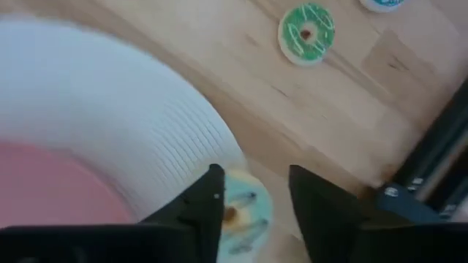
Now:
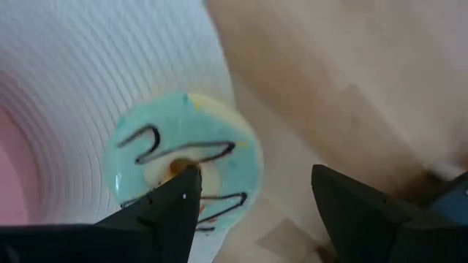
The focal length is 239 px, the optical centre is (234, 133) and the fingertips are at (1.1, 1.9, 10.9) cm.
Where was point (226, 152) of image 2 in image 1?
[252, 200]
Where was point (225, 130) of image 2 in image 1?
[248, 186]
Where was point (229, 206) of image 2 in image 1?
[258, 231]
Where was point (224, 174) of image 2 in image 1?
[252, 213]
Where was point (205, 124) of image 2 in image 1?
[238, 185]
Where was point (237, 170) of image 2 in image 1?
[258, 209]
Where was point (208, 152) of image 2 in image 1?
[243, 201]
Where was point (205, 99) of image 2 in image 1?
[235, 172]
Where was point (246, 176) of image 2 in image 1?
[265, 212]
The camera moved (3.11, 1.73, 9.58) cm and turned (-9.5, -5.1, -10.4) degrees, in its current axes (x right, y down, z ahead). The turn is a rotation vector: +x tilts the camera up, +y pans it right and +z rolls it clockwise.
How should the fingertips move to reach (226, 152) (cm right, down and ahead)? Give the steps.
In image 1: (252, 200)
Lens distortion: small
Without the rotation = (252, 200) rotated by (9.5, 5.1, 10.4) degrees = (264, 163)
Shift in x = 264 - 226 = 38 px
Pixels from centre = 264 - 234 = 30 px
Depth = (focal length · move right - pixels from centre · move ahead) / shift = (239 · 3.11 - 30 · 9.58) / 38 = (743.29 - 287.4) / 38 = 455.89 / 38 = 12.0 cm
Right of the camera = (x - centre x) · depth / focal length = (226 - 234) · 12.0 / 239 = -0.4 cm
Down from the camera = (y - centre y) · depth / focal length = (152 - 133) · 12.0 / 239 = 1.0 cm
Offset = (right, down, depth) - fingertips = (-0.4, 1.0, 12.0) - (1.1, 1.9, 10.9) = (-1.5, -0.9, 1.1) cm
Between the fingers? maybe
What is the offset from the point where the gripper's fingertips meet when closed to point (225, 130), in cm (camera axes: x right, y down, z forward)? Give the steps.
In image 1: (248, 186)
Lens distortion: small
Without the rotation = (248, 186) rotated by (9.5, 5.1, 10.4) degrees = (263, 149)
Shift in x = 263 - 225 = 38 px
Pixels from centre = 263 - 234 = 29 px
Depth = (focal length · move right - pixels from centre · move ahead) / shift = (239 · 3.11 - 29 · 9.58) / 38 = (743.29 - 277.82) / 38 = 465.47 / 38 = 12.2 cm
Right of the camera = (x - centre x) · depth / focal length = (225 - 234) · 12.2 / 239 = -0.5 cm
Down from the camera = (y - centre y) · depth / focal length = (130 - 133) · 12.2 / 239 = -0.2 cm
Offset = (right, down, depth) - fingertips = (-0.5, -0.2, 12.2) - (1.1, 1.9, 10.9) = (-1.6, -2.1, 1.3) cm
Between the fingers? no
